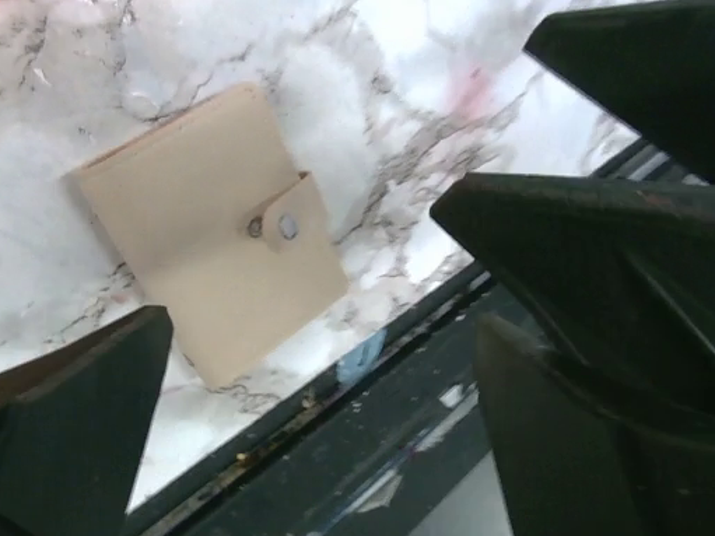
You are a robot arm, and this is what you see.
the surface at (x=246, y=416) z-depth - 26 cm.
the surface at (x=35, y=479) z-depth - 9 cm.
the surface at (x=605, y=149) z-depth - 41 cm.
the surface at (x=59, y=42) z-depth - 18 cm.
